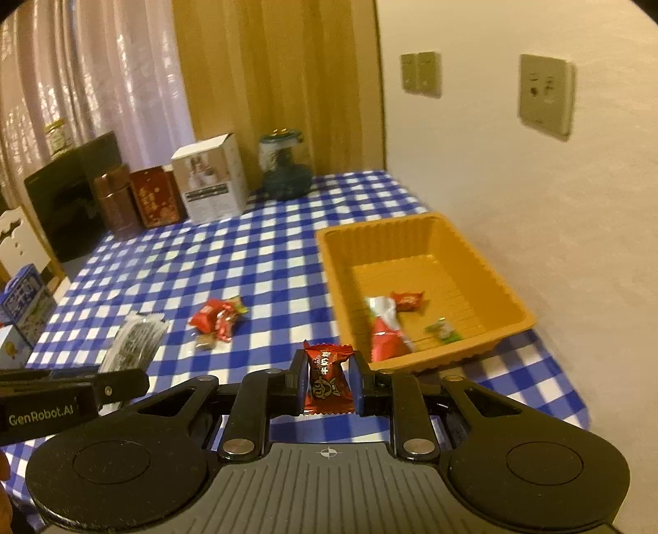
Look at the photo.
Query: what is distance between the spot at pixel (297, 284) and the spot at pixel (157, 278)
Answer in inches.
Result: 11.6 in
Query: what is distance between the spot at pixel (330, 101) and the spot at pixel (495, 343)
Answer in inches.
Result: 27.4 in
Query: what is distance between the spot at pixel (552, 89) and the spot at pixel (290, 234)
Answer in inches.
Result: 20.4 in
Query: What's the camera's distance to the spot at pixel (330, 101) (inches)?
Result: 27.6 in
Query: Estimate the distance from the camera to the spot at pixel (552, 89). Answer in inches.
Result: 8.3 in
